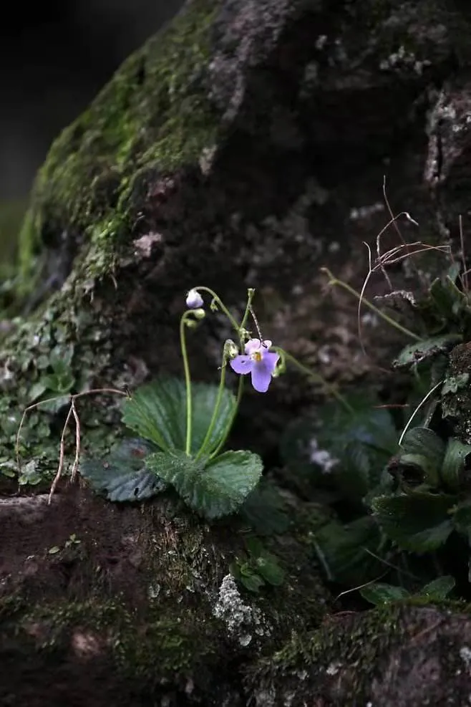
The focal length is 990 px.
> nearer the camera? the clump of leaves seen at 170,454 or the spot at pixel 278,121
clump of leaves seen at 170,454
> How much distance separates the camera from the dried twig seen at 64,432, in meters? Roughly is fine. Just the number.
0.64
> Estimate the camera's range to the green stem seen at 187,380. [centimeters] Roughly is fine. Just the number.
65
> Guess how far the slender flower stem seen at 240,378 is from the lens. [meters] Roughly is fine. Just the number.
0.64
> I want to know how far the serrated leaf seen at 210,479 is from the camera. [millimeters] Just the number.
619
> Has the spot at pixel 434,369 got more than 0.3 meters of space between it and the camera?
yes
